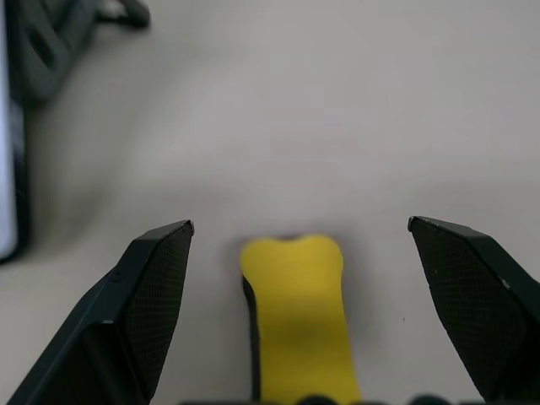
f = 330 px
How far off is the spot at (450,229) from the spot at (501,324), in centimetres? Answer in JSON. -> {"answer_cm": 2.6}
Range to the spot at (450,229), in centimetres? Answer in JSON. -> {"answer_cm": 8.4}
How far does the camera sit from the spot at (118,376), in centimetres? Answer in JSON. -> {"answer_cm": 6.2}
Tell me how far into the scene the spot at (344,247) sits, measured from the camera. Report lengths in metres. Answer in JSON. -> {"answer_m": 0.143}
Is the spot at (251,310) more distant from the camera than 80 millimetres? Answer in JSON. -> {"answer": true}
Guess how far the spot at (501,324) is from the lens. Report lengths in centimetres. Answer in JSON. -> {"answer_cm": 6.4}
